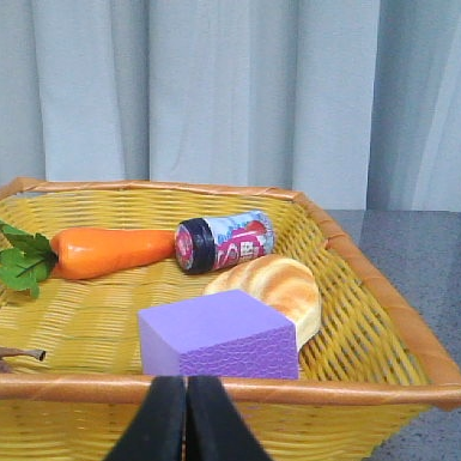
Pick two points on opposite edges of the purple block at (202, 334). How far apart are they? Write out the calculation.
True size ~ 7.5 cm
Endpoints: (140, 334), (295, 334)
Size in pixels = 295 - 140 = 155 px
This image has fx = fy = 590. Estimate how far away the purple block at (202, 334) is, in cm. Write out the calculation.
Depth = focal length * true size / size in pixels = 590 * 7.5 / 155 = 28.5 cm
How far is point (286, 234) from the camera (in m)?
0.53
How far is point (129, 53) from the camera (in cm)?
68.7
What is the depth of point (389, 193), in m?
0.75
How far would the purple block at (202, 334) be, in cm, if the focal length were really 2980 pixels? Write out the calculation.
Depth = focal length * true size / size in pixels = 2980 * 7.5 / 155 = 144.2 cm
